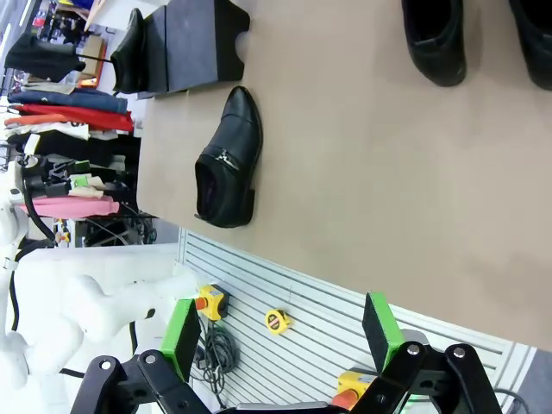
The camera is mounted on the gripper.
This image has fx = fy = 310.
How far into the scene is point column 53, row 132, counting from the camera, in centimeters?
Point column 53, row 132 sits about 136.3 centimeters away.
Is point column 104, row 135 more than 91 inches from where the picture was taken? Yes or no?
no
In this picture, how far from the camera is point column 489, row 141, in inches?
The camera is 12.1 inches from point column 489, row 141.
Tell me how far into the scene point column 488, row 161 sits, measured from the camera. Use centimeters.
I'd say 31.0 centimeters.
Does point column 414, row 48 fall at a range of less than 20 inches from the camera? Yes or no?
yes
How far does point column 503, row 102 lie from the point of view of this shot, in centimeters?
28.9 centimeters from the camera.
